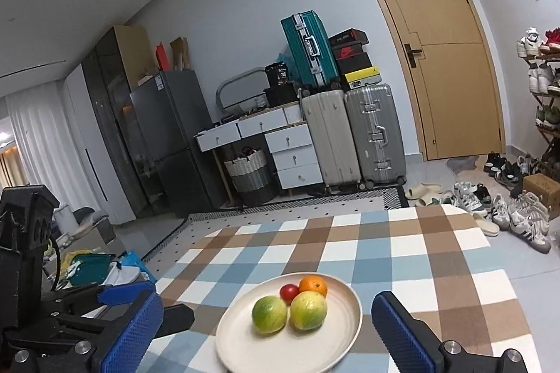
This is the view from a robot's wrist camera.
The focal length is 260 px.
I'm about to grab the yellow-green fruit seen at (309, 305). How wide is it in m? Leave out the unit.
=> 0.046
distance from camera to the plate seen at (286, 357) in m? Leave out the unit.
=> 0.285
